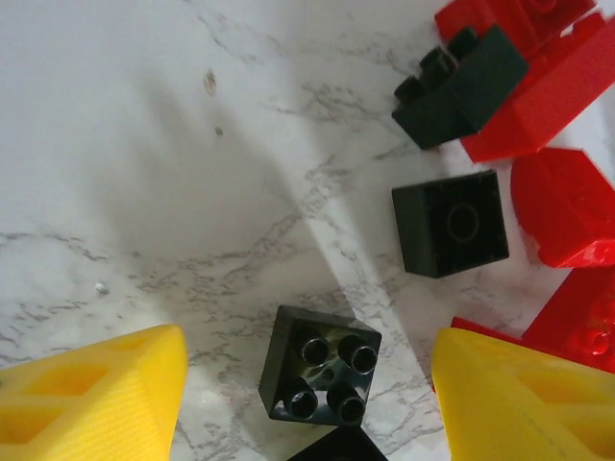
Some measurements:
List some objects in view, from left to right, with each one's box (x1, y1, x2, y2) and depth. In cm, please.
- black toy brick: [259, 305, 381, 425]; 11.6 cm
- black toy brick: [392, 171, 508, 279]; 12.6 cm
- black toy brick: [392, 26, 529, 149]; 11.5 cm
- red toy brick: [461, 12, 615, 162]; 12.7 cm
- red toy brick: [511, 148, 615, 267]; 14.0 cm
- red toy brick: [523, 267, 615, 373]; 15.1 cm

